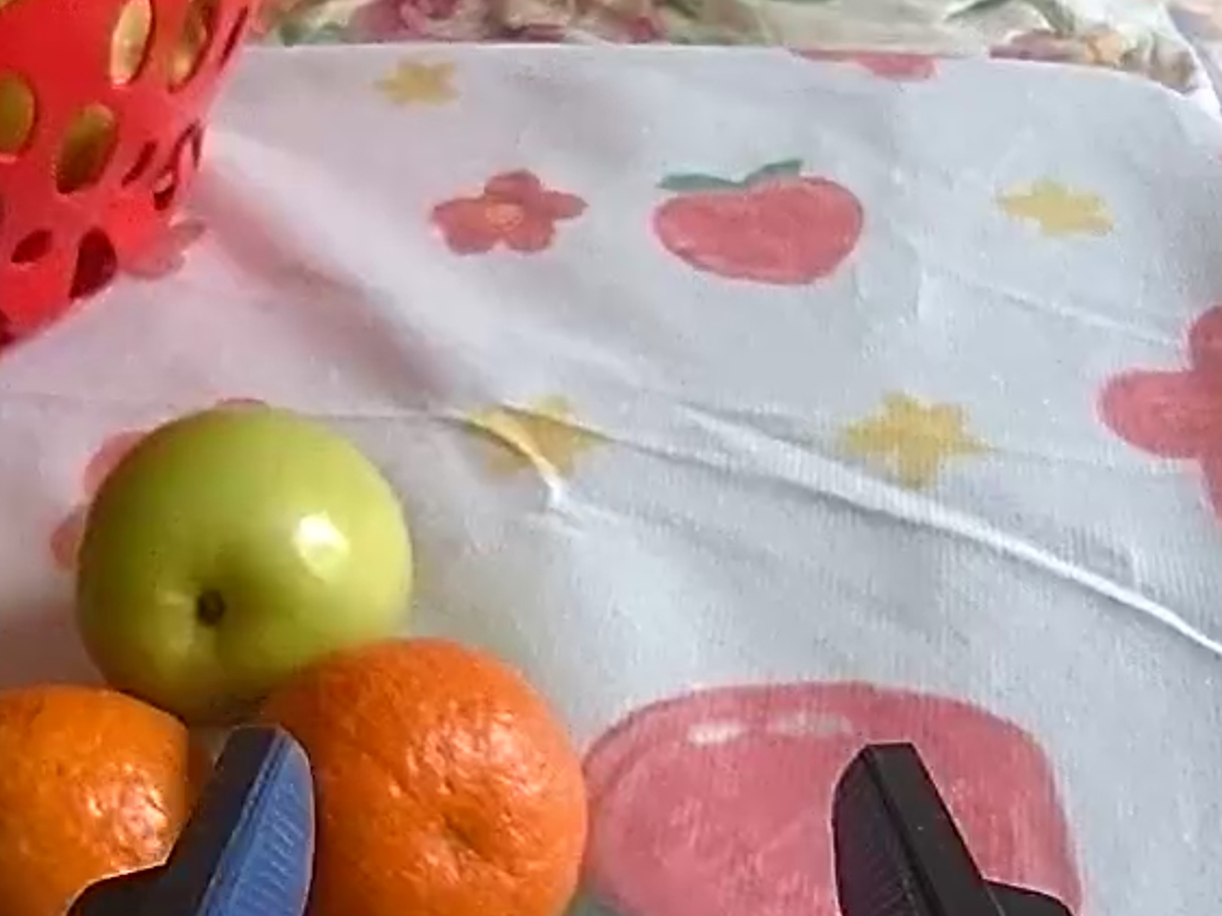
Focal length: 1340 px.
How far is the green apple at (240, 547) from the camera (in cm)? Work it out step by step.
Physical size ≈ 4.8 cm
Edge pixels: (81, 627), (380, 477)
Size in pixels = √((380 - 81)² + (627 - 477)²) = 335 px
Distance = focal length × physical size / size in pixels = 1340 × 4.8 / 335 = 19.2 cm
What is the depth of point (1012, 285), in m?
0.277
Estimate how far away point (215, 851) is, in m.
0.096
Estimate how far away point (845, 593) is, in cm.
21.7
